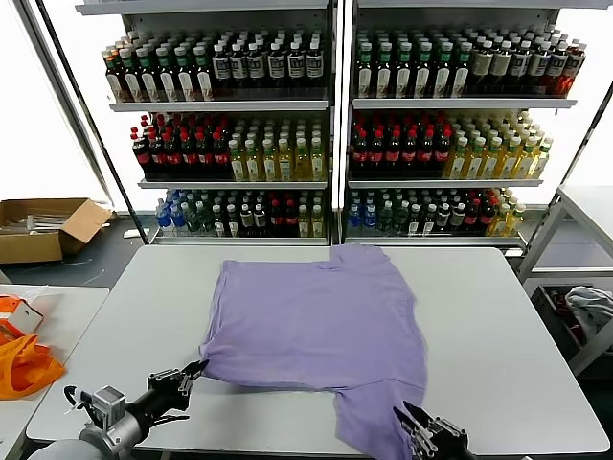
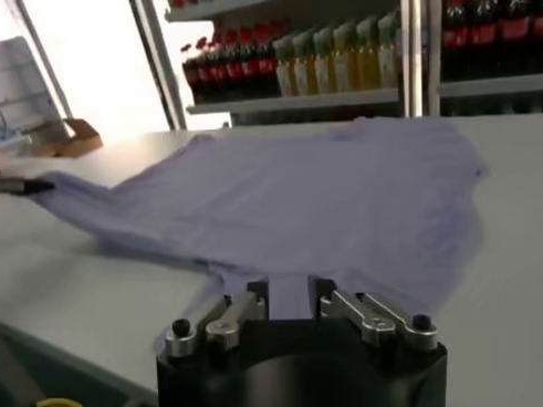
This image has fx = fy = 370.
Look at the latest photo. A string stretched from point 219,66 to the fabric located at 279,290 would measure 125.9 cm.
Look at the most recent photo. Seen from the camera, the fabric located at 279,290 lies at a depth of 33.7 cm.
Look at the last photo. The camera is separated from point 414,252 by 34.9 cm.
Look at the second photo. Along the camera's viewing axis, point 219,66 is 142.1 cm out.
